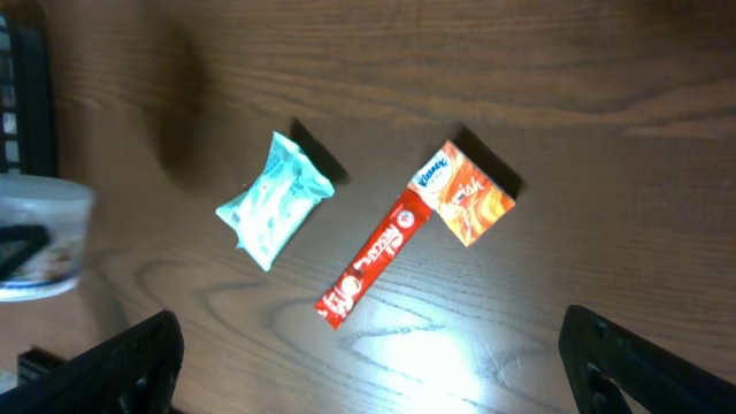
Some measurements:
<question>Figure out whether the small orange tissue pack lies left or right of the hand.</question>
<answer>right</answer>
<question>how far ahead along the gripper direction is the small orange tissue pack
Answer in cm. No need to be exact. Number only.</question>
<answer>20</answer>
